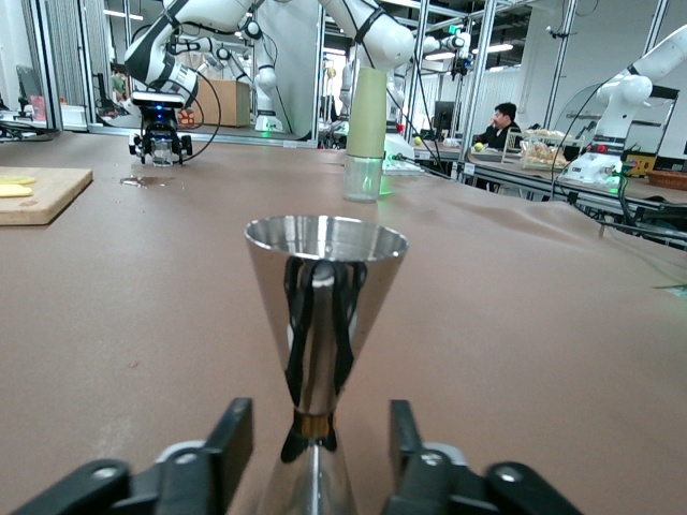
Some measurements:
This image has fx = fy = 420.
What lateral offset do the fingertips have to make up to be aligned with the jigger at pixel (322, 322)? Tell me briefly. Something like 3 millimetres right.
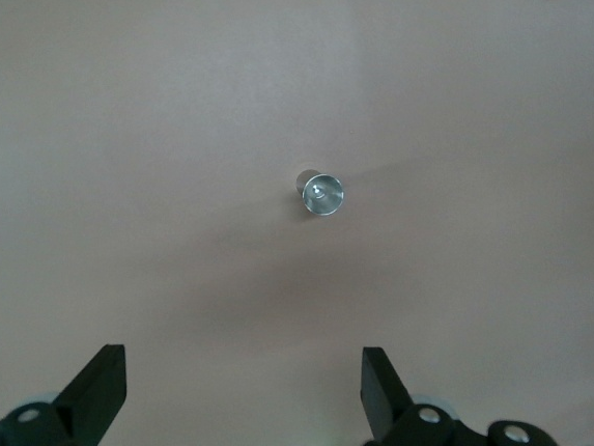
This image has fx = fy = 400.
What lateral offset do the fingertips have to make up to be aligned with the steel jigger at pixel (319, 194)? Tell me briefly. Something like 71 millimetres right.
